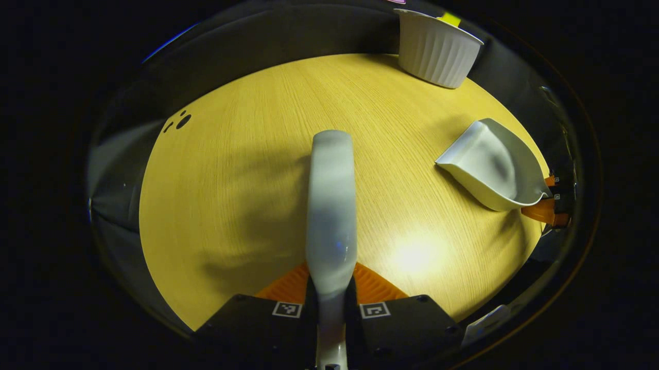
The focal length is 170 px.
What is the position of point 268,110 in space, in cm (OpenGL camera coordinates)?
(-10.7, 14.8, -23.4)

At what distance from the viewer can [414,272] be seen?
0.146m

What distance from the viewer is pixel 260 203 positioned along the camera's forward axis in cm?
17.6

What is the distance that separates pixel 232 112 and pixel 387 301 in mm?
362

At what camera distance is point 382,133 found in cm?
21.1

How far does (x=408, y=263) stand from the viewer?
15.0 centimetres

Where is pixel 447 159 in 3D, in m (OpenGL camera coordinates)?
(0.159, 0.047, -0.190)

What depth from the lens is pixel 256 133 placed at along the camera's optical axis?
0.704ft

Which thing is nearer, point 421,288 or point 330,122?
point 421,288

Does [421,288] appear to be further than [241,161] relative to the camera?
No

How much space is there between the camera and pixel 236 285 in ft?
0.458

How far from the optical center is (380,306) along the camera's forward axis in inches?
2.53

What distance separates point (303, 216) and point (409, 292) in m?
0.156

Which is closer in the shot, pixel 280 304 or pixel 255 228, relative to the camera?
pixel 280 304

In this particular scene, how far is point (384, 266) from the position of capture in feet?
0.494

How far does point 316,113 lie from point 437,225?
24.0 cm

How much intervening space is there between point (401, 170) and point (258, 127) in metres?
0.214
